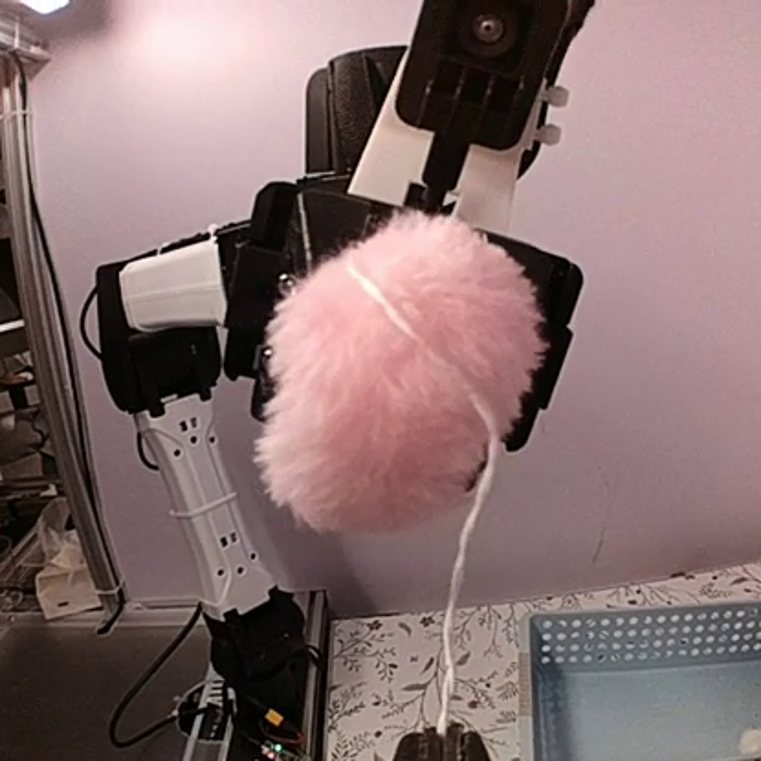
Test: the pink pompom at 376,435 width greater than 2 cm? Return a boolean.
true
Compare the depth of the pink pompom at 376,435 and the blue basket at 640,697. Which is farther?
the blue basket
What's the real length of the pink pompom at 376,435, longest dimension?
5.6 cm
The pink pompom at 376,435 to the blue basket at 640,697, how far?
59.4 cm
